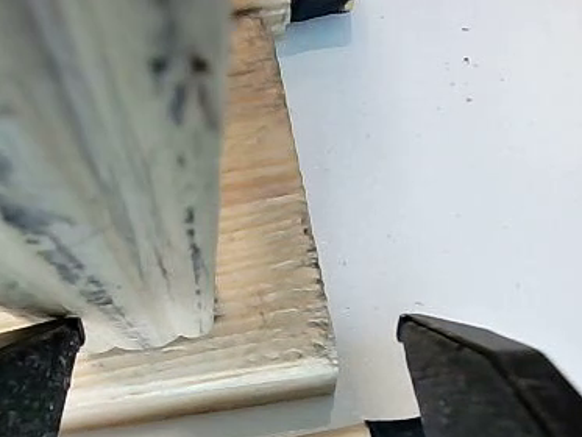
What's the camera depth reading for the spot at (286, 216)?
13.8 cm, roughly.
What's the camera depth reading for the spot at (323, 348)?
11.9 cm or so.
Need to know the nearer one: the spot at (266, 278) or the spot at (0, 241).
That would be the spot at (0, 241).
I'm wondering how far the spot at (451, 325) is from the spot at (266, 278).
I get 5.1 cm.
